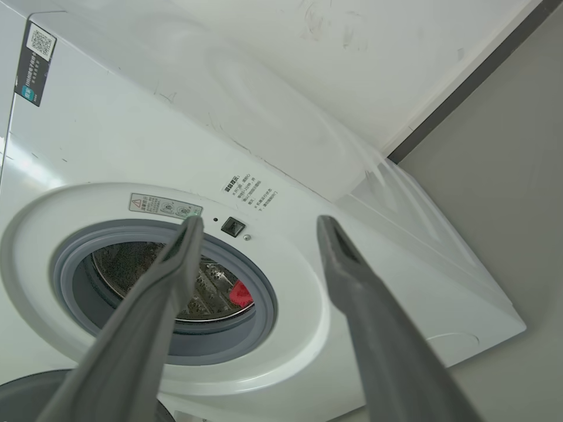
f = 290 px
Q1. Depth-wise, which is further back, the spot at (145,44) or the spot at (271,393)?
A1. The spot at (271,393) is farther.

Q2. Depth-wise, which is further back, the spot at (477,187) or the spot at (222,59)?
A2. The spot at (477,187) is farther.

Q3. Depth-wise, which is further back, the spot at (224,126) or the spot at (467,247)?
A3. The spot at (467,247) is farther.

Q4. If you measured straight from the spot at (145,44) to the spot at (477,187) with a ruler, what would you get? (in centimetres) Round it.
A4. My estimate is 71 centimetres.

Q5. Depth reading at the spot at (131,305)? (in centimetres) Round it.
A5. I'd say 7 centimetres.

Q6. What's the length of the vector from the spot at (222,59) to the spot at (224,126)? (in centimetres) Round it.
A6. 27 centimetres or so.

